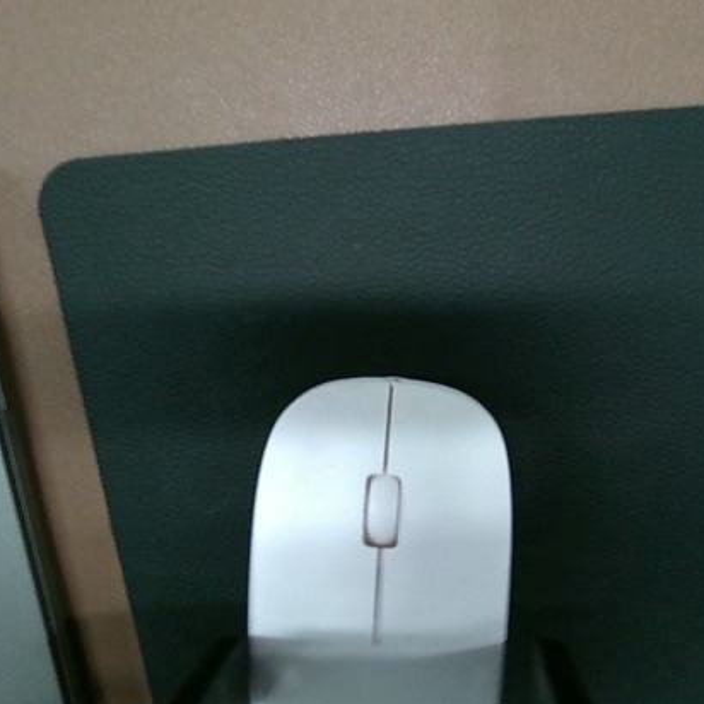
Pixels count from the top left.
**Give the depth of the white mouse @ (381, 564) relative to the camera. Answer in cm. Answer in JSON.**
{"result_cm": 14.5}

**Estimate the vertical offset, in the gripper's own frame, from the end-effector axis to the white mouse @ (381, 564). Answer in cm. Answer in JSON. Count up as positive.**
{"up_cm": 3.2}

